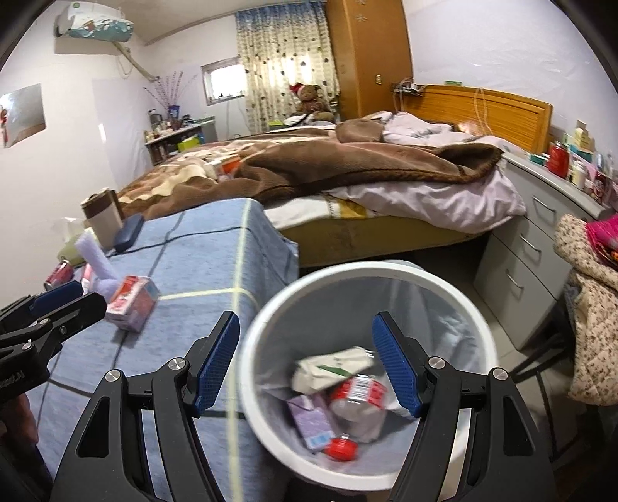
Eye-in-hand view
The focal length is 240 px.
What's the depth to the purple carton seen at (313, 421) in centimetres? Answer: Roughly 21.4 centimetres
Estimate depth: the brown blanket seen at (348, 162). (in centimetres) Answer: Roughly 62.5 centimetres
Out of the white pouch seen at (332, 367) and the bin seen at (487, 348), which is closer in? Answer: The bin
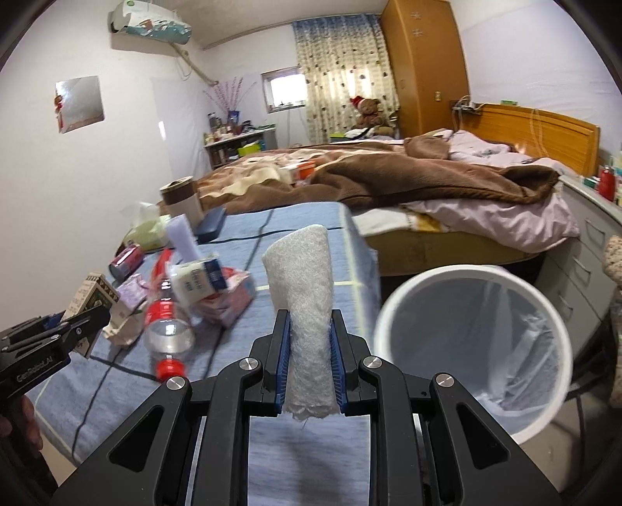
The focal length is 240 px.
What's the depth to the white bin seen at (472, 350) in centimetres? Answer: Roughly 27.2 centimetres
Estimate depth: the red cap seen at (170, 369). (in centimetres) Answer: Roughly 17.8 centimetres
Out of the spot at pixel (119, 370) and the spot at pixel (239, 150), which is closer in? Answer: The spot at pixel (119, 370)
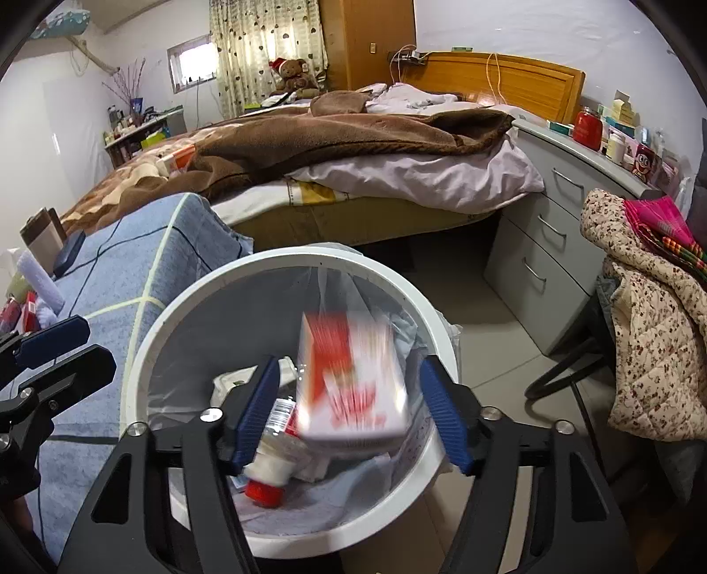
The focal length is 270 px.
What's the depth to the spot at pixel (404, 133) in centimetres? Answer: Roughly 59.8 centimetres
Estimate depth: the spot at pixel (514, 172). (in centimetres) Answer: Roughly 52.8 centimetres
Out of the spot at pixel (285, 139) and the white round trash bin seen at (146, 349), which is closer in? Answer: The white round trash bin seen at (146, 349)
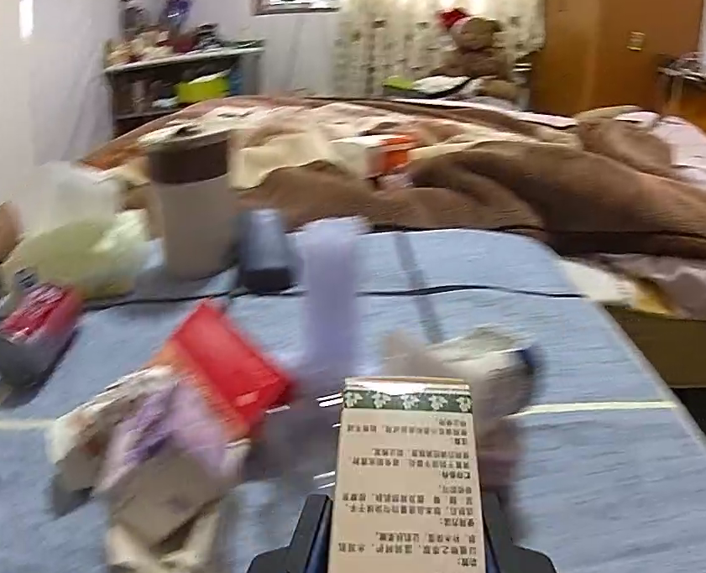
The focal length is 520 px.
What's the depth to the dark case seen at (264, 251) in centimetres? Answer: Roughly 45.8 centimetres
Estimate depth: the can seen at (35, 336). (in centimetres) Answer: Roughly 31.4 centimetres
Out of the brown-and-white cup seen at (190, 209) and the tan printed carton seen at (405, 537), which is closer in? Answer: The tan printed carton
